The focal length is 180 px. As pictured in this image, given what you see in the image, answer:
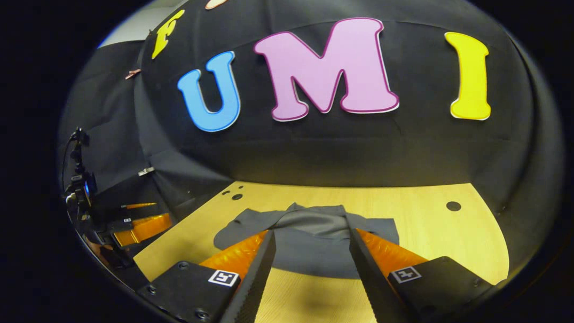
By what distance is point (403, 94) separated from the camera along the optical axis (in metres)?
0.33

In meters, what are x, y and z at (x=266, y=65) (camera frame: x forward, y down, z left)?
(0.430, -0.317, 0.070)

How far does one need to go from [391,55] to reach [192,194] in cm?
115.2

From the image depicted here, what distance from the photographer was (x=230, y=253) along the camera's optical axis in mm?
103

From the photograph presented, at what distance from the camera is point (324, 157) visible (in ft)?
1.83

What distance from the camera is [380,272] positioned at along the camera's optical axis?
68mm

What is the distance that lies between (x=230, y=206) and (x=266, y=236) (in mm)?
622

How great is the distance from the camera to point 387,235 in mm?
340

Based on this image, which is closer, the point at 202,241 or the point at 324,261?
the point at 324,261

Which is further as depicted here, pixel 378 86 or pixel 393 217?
pixel 393 217

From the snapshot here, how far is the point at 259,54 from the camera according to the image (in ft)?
1.37

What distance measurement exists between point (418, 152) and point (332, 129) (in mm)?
282

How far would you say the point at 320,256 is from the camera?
1.135 feet

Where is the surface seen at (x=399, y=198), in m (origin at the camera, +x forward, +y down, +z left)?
(0.460, 0.142, -0.364)

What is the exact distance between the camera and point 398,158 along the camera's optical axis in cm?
45.0

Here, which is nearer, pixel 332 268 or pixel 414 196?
pixel 332 268

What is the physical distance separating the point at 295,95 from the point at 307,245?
0.47 metres
